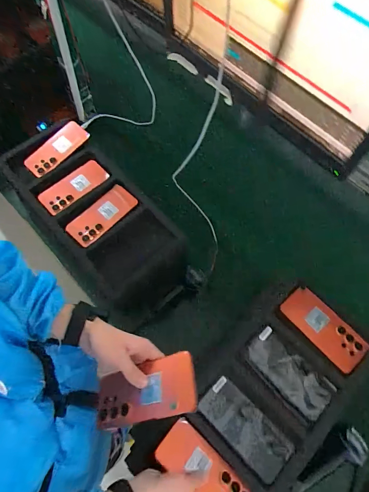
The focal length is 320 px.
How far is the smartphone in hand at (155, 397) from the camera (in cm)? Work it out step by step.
Edge pixels: (98, 402), (195, 380)
True span across the view ≈ 14.5 cm
Apparent span = √((195 - 98)² + (402 - 380)²) = 99 px
Depth = focal length × true span / apparent span = 320 × 14.5 / 99 = 46.9 cm
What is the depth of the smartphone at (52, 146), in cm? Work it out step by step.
Edge pixels: (31, 172), (82, 127)
True span across the view ≈ 17.8 cm
Apparent span = √((82 - 31)² + (172 - 127)²) = 68 px
Depth = focal length × true span / apparent span = 320 × 17.8 / 68 = 83.8 cm
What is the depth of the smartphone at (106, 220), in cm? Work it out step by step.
Edge pixels: (73, 239), (129, 192)
True span across the view ≈ 17.6 cm
Apparent span = √((129 - 73)² + (239 - 192)²) = 73 px
Depth = focal length × true span / apparent span = 320 × 17.6 / 73 = 77.2 cm
